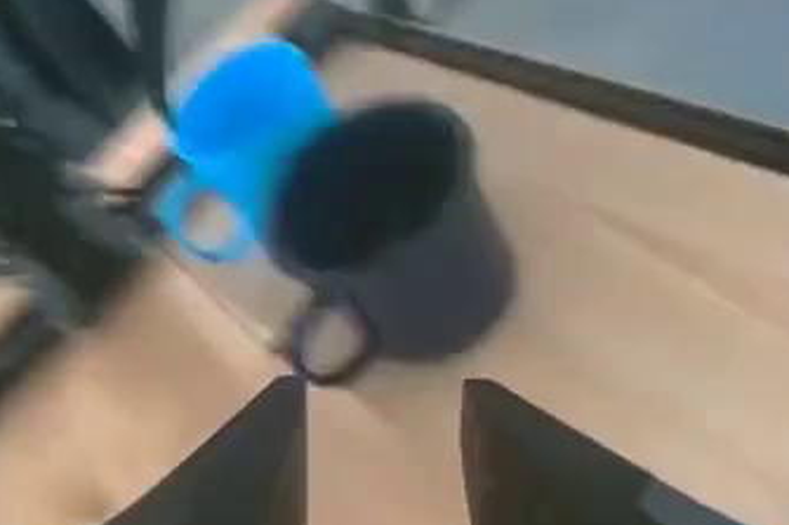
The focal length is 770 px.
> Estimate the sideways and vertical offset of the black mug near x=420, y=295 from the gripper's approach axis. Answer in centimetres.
Right 2.8 cm, then down 6.4 cm
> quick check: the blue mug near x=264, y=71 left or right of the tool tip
Left
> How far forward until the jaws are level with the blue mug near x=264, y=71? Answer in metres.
Around 0.350 m
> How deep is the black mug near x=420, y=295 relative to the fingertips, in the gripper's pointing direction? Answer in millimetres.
Around 213 mm
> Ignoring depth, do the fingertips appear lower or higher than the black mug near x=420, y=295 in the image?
Lower
